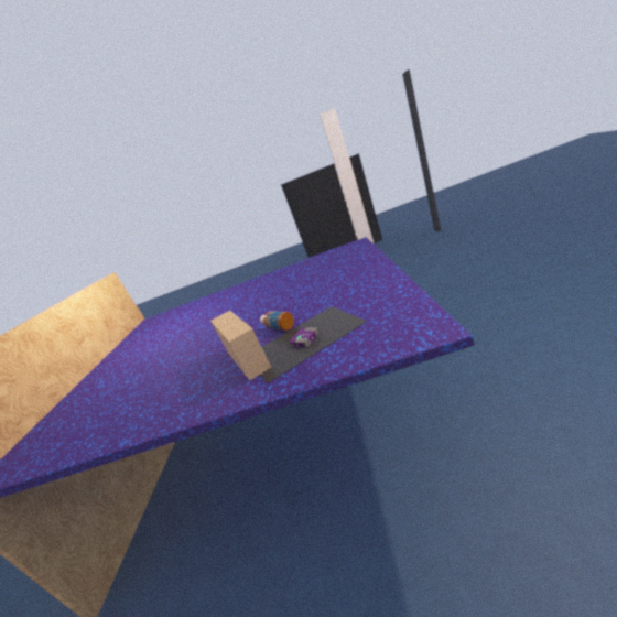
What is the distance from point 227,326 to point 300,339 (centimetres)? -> Approx. 21 cm
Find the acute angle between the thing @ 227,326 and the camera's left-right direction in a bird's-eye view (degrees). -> Approx. 60°
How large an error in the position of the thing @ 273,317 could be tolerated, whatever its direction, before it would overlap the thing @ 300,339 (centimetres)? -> Approx. 7 cm
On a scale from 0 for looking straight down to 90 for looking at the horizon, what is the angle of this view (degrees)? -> Approx. 67°
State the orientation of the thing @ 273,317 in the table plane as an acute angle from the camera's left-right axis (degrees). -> Approx. 39°
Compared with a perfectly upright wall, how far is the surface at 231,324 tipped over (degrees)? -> Approx. 90°
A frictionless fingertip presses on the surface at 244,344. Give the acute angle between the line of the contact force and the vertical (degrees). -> Approx. 90°
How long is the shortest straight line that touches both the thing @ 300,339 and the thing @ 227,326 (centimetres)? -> Approx. 8 cm
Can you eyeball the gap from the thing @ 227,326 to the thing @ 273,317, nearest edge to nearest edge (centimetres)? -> Approx. 8 cm
